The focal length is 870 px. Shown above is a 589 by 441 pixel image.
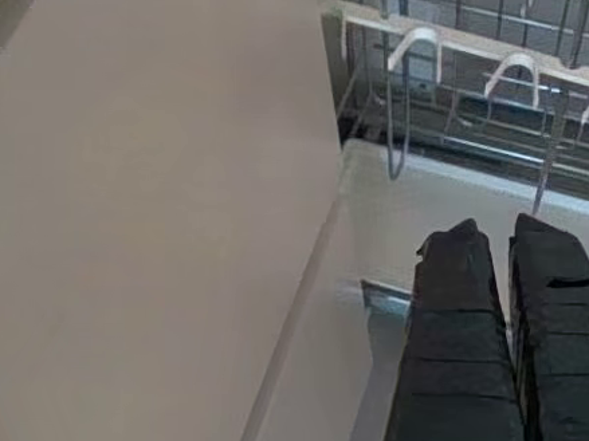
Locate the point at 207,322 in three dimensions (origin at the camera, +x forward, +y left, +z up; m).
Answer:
(0.401, 0.038, -0.047)

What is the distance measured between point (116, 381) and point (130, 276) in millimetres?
38

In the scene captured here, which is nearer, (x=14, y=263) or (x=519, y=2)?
(x=14, y=263)

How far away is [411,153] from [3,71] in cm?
66.4

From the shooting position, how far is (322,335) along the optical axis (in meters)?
0.64

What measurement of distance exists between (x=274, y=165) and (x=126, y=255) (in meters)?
0.16

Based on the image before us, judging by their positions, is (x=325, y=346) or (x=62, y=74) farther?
(x=325, y=346)

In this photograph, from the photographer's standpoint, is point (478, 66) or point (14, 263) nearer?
point (14, 263)

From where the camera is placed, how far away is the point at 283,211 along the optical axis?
0.49 meters

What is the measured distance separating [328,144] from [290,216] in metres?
0.07

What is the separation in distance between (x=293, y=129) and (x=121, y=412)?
19.8cm

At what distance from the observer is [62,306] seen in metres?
0.27

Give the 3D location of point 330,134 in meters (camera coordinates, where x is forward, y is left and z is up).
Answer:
(0.554, -0.024, 0.053)

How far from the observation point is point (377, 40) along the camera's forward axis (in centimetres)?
60.6

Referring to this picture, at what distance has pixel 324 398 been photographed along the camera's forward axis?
67.7 cm

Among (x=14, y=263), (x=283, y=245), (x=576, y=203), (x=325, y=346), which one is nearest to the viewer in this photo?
(x=14, y=263)

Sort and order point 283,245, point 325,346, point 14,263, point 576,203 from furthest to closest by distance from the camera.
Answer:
1. point 576,203
2. point 325,346
3. point 283,245
4. point 14,263

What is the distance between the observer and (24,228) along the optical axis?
9.60 inches

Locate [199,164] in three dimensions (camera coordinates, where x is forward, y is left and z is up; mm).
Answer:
(359, 36, 22)

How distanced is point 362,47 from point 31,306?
0.42 meters

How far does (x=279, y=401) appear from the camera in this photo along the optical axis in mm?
565

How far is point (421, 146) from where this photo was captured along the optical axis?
2.818ft

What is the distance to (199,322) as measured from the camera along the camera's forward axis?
15.46 inches
